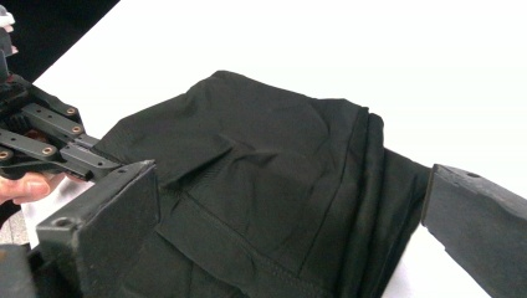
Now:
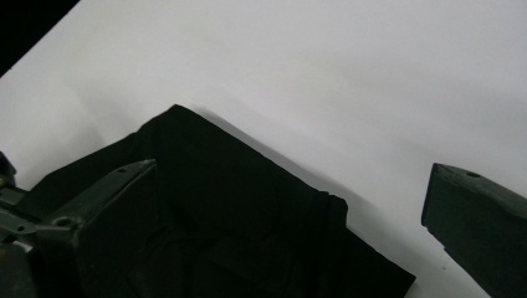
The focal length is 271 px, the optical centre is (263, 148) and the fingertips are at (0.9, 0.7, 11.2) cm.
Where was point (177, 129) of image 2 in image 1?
[224, 88]
